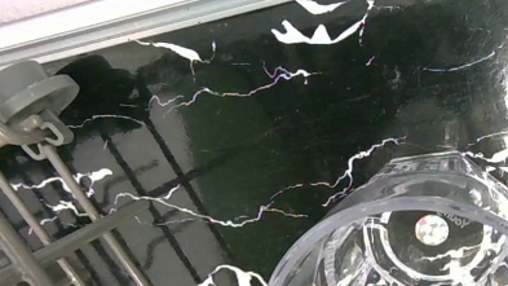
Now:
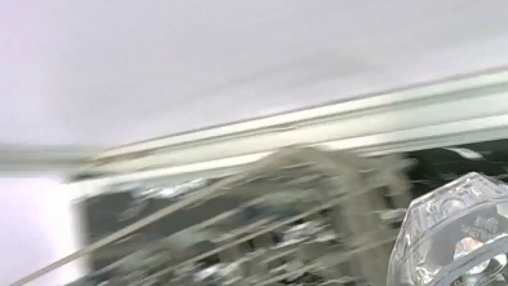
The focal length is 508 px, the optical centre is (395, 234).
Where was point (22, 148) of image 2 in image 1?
out of view
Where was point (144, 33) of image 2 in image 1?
out of view
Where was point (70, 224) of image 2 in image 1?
out of view
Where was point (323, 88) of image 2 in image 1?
out of view
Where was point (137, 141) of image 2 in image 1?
out of view
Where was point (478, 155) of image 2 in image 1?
[206, 51]
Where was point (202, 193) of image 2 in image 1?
out of view
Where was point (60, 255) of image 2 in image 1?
out of view
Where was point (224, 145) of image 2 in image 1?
out of view
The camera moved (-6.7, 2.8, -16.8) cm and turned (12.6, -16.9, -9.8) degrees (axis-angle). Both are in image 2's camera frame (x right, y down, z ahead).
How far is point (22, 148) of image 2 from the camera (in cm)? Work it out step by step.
Match in image 1: out of view, so can't triangulate
Depth by eye ≈ 56.3 cm
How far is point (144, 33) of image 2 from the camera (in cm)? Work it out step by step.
Match in image 1: out of view, so can't triangulate
Depth by eye ≈ 26.4 cm
